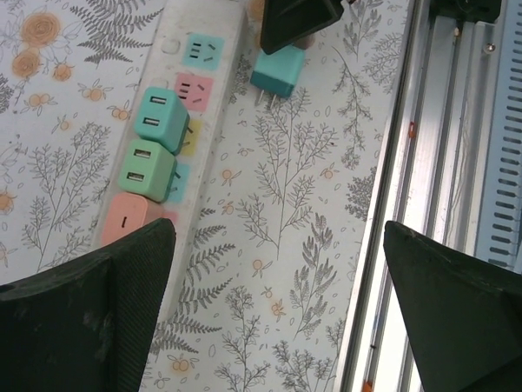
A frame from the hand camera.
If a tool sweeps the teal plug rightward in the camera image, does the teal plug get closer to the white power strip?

no

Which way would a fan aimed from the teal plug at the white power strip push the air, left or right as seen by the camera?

left

